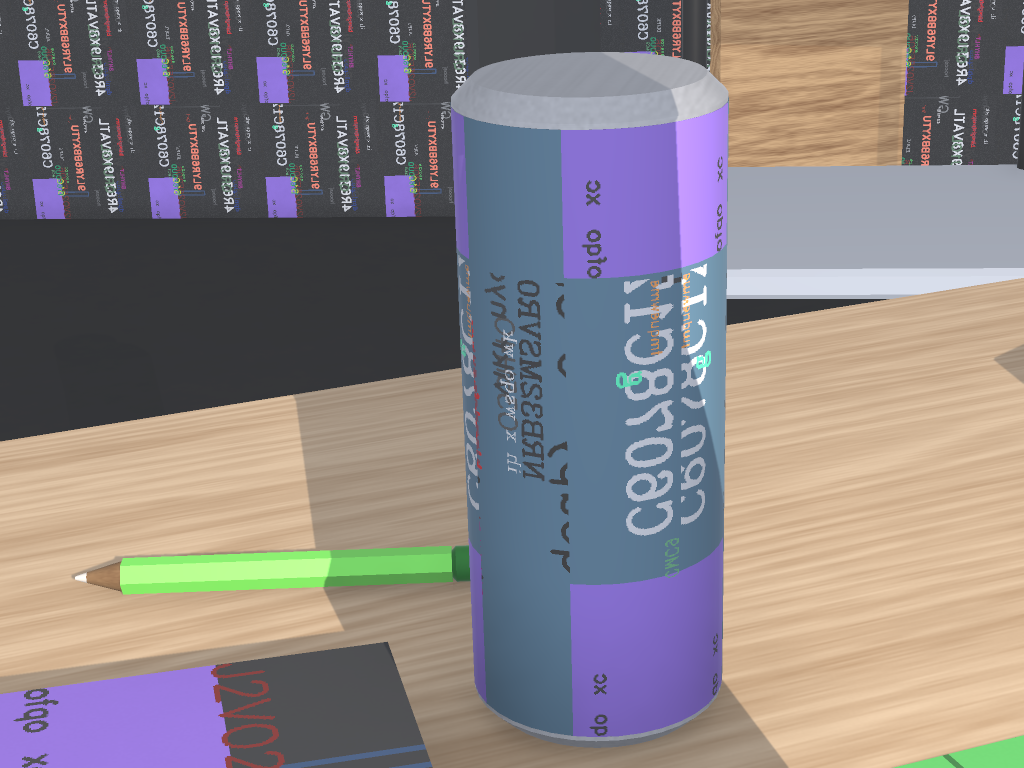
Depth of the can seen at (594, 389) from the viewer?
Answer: 34.6 cm
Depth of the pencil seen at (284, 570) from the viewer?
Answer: 44.6 cm
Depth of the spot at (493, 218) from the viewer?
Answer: 34.3 cm
